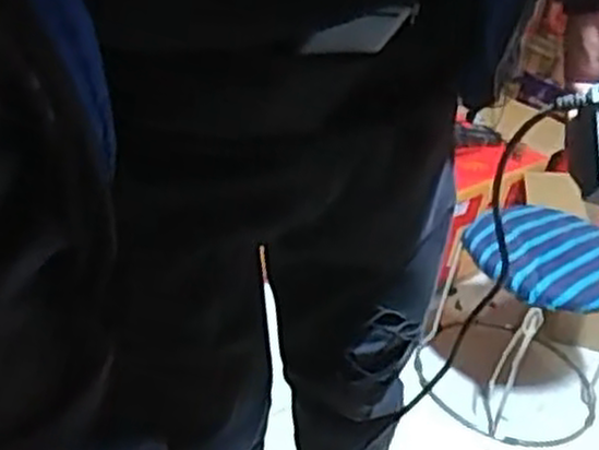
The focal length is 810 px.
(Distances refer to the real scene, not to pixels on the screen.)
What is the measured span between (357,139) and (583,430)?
44.37 inches

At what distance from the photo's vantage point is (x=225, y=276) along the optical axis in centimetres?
63.1

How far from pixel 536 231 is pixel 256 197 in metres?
0.956

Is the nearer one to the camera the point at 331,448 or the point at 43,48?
the point at 43,48

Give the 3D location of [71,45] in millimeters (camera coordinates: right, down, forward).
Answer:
(-69, -55, 242)

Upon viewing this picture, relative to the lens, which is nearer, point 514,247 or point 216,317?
point 216,317

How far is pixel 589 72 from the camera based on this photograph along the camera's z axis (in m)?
0.511

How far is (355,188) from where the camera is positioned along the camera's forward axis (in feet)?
2.083

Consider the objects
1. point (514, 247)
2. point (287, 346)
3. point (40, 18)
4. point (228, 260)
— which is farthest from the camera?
point (514, 247)

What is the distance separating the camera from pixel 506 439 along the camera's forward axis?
1.501 meters

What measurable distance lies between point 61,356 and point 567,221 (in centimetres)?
129.9

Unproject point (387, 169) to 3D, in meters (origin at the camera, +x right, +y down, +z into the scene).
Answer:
(0.069, -0.043, 0.641)

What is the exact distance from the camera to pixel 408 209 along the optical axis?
0.672 meters

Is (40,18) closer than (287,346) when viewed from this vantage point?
Yes

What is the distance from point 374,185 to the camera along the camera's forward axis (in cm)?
64.1

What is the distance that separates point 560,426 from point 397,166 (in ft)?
3.517

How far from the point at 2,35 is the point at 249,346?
1.746 feet

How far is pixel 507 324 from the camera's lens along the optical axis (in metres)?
1.726

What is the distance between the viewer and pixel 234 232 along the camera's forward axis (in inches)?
24.01

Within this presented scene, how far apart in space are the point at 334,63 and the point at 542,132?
1438mm

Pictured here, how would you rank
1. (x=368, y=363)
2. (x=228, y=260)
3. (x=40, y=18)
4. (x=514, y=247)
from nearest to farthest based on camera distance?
(x=40, y=18) < (x=228, y=260) < (x=368, y=363) < (x=514, y=247)

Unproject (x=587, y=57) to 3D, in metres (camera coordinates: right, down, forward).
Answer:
(0.177, -0.104, 0.510)

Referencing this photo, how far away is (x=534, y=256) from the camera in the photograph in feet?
4.494
